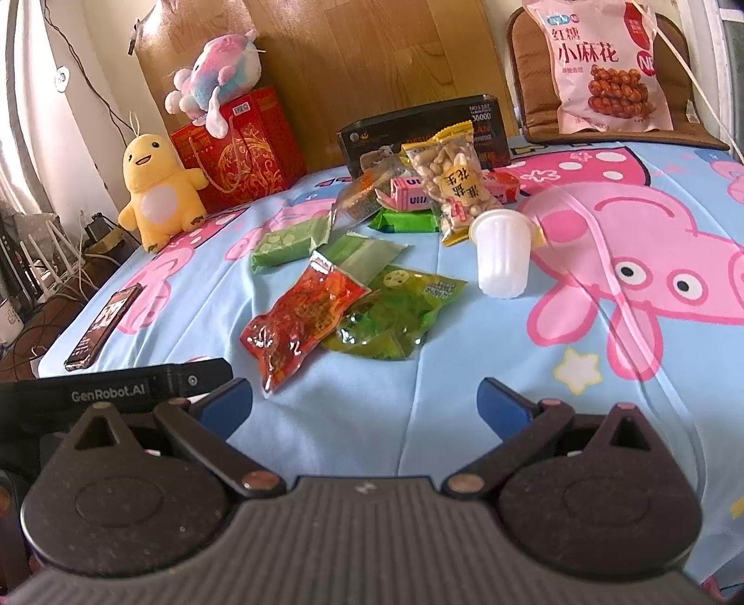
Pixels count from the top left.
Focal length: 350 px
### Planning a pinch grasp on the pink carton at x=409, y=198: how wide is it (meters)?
About 0.039 meters.

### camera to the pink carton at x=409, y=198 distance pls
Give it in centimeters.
About 26.8 centimeters.

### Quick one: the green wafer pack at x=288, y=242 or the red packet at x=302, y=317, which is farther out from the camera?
The green wafer pack.

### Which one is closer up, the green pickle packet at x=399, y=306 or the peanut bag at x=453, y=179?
The green pickle packet.

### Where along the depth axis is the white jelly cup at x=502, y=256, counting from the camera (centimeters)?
About 18.9 centimeters.

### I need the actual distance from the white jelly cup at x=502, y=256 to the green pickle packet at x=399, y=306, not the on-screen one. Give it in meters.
About 0.069 meters.

